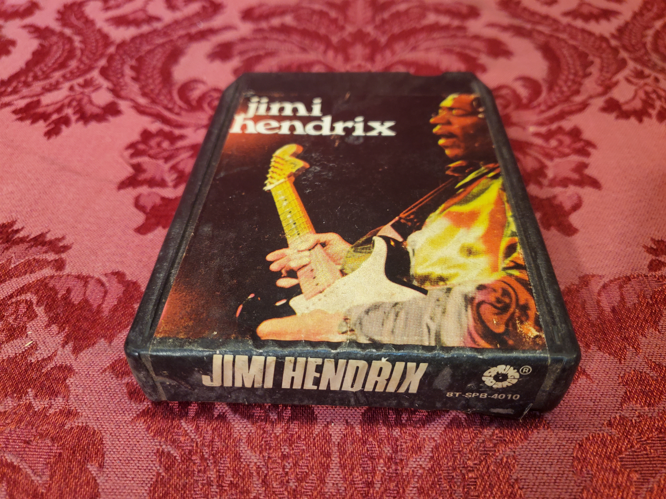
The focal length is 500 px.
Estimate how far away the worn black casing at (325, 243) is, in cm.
16.6
